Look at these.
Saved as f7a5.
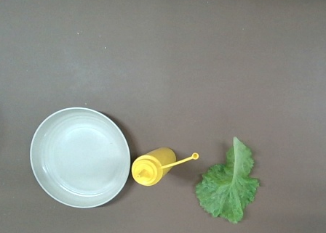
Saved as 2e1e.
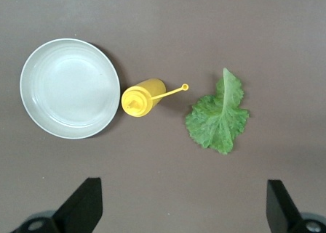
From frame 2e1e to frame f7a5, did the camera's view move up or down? up
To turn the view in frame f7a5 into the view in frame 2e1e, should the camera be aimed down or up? down
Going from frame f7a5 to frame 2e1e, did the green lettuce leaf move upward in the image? yes
